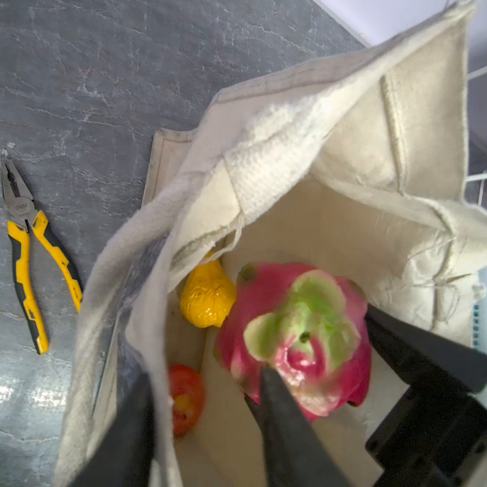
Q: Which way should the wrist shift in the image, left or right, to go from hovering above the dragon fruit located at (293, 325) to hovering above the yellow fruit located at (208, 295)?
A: Left.
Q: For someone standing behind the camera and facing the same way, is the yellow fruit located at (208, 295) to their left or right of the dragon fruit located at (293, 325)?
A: Left.
